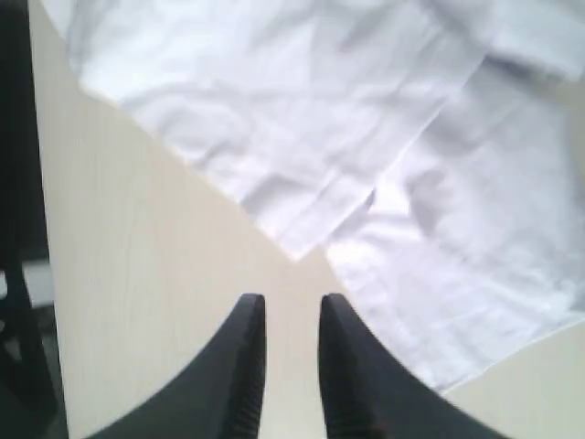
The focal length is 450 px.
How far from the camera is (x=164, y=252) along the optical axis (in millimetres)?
313

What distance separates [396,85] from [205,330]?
21.5 centimetres

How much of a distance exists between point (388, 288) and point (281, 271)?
76 mm

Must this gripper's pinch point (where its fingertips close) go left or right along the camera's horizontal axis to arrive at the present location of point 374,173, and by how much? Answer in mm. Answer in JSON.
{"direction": "right", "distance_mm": 58}

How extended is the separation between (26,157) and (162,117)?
3.78 inches

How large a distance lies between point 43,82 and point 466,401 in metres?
0.36

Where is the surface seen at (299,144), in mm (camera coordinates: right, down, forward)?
(6, -40, 311)

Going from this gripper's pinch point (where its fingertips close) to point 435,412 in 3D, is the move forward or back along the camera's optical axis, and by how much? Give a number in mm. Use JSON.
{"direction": "back", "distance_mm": 53}

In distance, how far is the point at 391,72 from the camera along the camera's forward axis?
12.32 inches

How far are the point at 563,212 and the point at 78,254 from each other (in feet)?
1.11

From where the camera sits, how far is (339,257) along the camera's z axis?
31.4 centimetres

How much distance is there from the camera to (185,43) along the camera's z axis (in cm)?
30.0

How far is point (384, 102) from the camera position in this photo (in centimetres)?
31.3

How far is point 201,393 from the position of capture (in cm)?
7.2

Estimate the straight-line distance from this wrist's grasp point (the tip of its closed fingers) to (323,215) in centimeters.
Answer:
19.2

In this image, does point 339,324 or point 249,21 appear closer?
point 339,324

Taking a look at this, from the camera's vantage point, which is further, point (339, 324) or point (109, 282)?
point (109, 282)

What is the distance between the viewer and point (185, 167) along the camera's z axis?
314 millimetres

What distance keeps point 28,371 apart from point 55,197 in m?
0.12

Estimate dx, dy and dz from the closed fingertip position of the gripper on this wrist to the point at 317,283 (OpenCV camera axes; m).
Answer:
(0.019, 0.025, 0.194)

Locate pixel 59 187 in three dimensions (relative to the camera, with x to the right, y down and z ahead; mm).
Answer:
(-158, -10, 311)

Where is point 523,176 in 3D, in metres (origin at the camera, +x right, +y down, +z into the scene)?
(0.163, -0.017, 0.318)

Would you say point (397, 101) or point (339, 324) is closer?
point (339, 324)

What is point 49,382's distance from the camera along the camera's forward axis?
0.31m

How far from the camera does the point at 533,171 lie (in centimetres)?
31.9
